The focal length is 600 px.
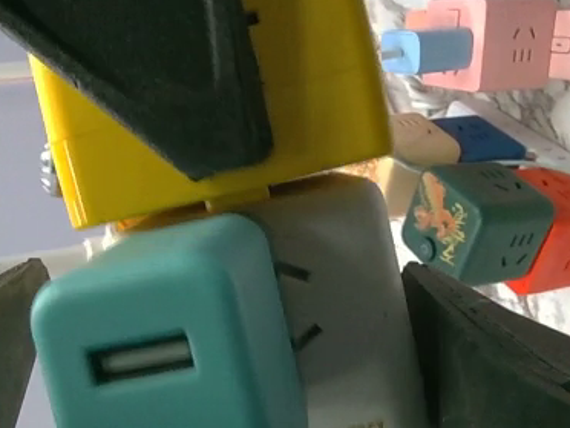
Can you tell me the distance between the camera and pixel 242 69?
92mm

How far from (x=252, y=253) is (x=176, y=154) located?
2.0 cm

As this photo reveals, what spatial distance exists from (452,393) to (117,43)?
0.279ft

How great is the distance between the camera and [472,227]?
0.327 m

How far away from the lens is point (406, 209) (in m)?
0.409

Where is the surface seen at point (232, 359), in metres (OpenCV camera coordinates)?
(-0.006, 0.017, 0.070)

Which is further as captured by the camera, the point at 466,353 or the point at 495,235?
the point at 495,235

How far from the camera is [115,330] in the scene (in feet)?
0.224

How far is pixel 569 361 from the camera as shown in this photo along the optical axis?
0.088 meters

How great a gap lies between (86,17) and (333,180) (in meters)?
0.051

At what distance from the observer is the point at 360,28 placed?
4.03 inches

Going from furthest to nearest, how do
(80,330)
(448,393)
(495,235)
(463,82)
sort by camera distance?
(463,82)
(495,235)
(448,393)
(80,330)

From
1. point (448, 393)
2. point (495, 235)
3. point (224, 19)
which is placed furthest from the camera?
point (495, 235)

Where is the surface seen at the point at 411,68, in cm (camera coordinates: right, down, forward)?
(7.9, -9.2, 38.1)

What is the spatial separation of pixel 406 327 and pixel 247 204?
0.037m

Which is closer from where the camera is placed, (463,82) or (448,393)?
(448,393)

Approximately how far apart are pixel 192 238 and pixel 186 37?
0.032 meters

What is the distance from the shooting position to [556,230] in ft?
1.154

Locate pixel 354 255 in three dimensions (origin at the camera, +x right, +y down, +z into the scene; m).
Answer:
(0.012, 0.007, 0.108)

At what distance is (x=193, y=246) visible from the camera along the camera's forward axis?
7.3 cm

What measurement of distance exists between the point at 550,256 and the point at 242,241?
0.322 meters

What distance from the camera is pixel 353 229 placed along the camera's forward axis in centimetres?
10.7

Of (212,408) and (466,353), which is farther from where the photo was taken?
(466,353)
